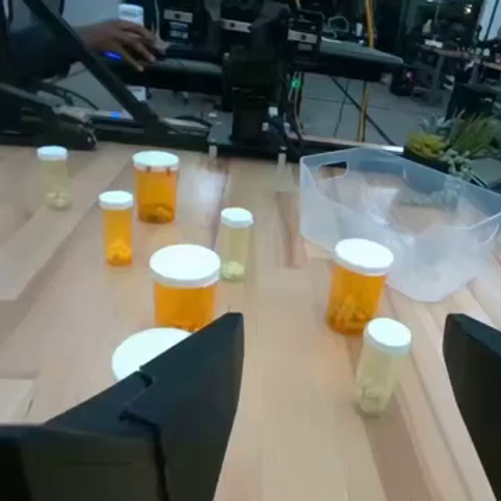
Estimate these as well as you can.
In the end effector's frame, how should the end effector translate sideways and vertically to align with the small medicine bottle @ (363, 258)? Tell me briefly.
You'd move 3.1 cm right and 6.9 cm down.

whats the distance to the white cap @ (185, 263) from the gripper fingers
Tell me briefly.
approx 21.3 cm

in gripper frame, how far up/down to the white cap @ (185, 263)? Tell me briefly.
Go 5.7 cm down.

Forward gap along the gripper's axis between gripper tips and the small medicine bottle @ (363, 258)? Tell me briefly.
22.6 cm or so.

